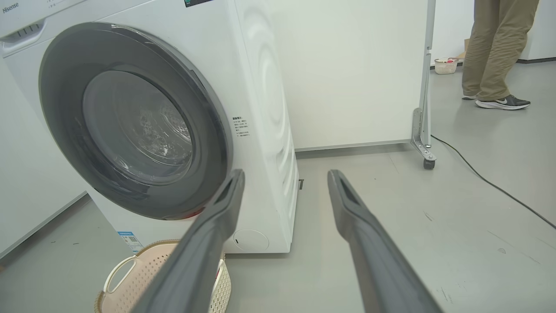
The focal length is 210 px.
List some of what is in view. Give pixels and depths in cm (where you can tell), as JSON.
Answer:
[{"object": "black cable", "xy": [494, 185]}, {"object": "white wheeled partition", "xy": [423, 131], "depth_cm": 92.5}]

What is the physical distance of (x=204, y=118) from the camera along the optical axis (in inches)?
15.96

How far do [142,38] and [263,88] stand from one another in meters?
0.246

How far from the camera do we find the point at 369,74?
852 millimetres

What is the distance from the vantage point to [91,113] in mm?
454

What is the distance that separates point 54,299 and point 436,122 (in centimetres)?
187.2

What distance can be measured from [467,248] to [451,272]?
96 mm

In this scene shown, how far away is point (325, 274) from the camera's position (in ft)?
1.858

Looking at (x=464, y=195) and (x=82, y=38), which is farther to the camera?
(x=464, y=195)

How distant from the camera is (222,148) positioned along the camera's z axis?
432 millimetres

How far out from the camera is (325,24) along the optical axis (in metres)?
0.786

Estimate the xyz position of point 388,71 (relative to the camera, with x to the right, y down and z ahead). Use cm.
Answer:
(43.7, -40.6, 83.3)

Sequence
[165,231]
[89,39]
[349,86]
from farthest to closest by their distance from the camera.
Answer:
[349,86]
[165,231]
[89,39]

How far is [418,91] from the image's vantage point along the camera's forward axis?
856 millimetres

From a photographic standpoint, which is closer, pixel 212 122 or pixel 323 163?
pixel 212 122

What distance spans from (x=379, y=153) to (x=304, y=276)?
74.0 cm

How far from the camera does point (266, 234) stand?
597 mm

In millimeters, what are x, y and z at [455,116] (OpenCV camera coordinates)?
(1044, -334, 1218)
